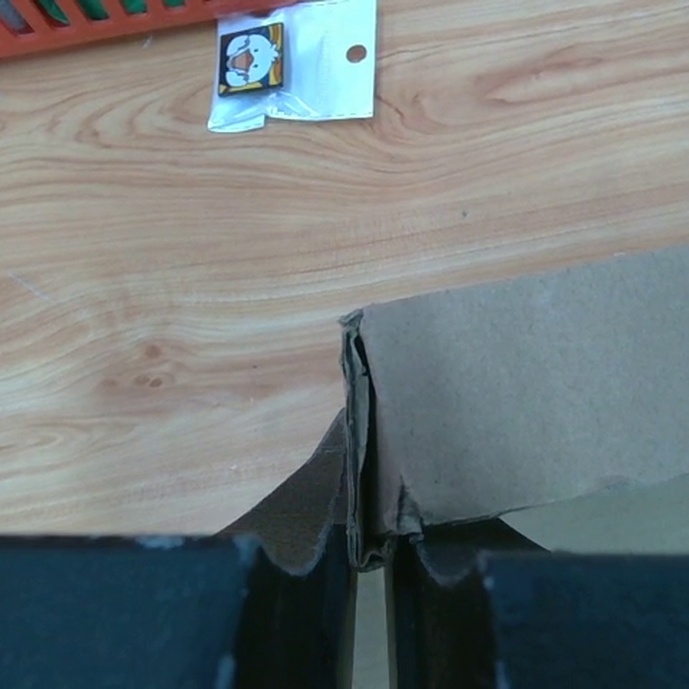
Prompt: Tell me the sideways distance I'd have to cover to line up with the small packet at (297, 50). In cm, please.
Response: 3.0cm to the left

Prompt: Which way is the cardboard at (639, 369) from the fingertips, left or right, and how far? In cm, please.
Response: 3.4cm to the right

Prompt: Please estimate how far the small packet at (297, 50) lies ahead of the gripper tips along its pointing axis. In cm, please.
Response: 15.8cm

